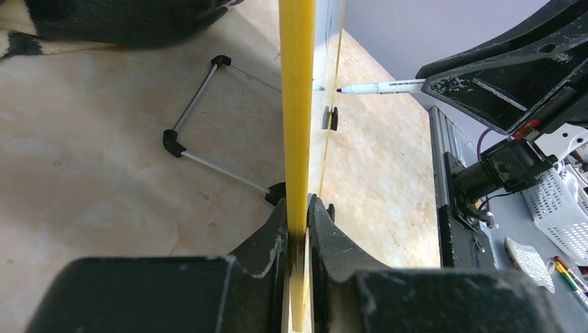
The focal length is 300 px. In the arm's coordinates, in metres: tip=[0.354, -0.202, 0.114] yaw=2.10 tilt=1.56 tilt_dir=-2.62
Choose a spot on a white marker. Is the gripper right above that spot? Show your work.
White marker: at (407, 86)
Going straight down, the gripper lands at: (220, 271)
Error right in the image: about 0.078 m
Error up in the image: about 0.118 m
Image right, in the arm's axes = (cos(yaw), sin(yaw)) = (cos(2.10), sin(2.10)) = (-0.505, 0.863)
Image up, in the arm's axes = (-sin(yaw), cos(yaw)) = (-0.863, -0.505)
Move = error right * image right + error up * image up = 0.078 * (-0.505, 0.863) + 0.118 * (-0.863, -0.505) = (-0.141, 0.008) m
New position = tip + move = (0.354, -0.202) + (-0.141, 0.008) = (0.213, -0.194) m
Length of the move = sqrt((-0.141)^2 + 0.008^2) = 0.141 m
Lined up (within 0.02 m)? 0.141 >= 0.02, so no
